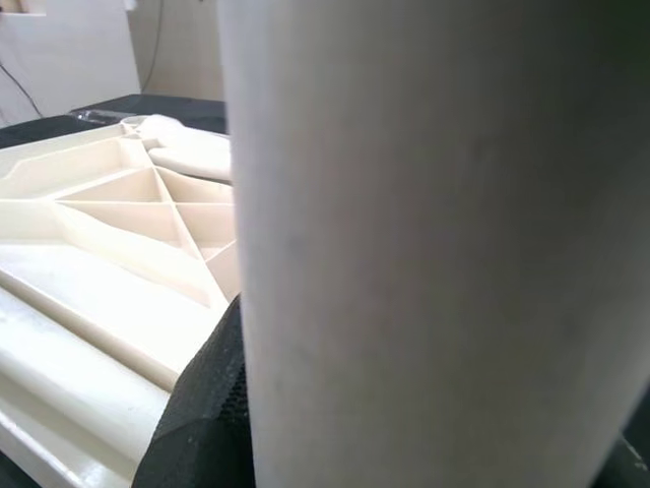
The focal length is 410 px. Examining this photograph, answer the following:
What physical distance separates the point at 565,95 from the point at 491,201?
0.043 ft

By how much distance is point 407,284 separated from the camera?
0.173 ft

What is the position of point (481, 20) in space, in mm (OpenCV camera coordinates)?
(15, -21, 40)

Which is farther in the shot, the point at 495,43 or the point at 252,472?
the point at 252,472

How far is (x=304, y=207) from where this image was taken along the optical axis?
52mm

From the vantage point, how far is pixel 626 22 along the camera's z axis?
4.0 cm

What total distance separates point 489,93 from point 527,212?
1.5 cm

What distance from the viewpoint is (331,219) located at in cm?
5.0

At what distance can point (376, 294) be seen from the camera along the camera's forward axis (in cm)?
5.3

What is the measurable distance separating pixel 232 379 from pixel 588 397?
0.053 meters

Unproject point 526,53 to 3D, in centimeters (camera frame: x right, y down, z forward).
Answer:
(2.0, -1.9, 4.1)

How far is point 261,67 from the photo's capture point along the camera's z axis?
52 millimetres

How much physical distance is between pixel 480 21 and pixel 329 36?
0.61 inches

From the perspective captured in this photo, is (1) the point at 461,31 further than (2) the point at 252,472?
No

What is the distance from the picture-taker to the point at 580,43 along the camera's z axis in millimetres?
40

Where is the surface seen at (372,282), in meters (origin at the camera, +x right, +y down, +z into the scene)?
(0.006, 0.005, 0.053)

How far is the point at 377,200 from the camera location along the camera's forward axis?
49mm

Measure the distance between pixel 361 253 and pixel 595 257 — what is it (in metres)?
0.028

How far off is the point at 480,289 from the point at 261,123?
0.036 m

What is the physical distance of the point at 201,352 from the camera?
0.074m
